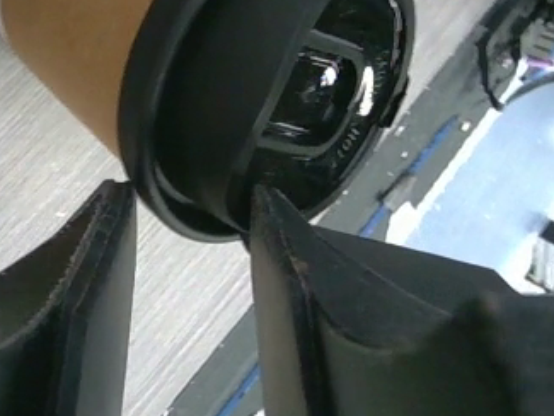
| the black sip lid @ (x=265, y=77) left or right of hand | right |
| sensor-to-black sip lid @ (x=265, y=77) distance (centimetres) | 12.5 |
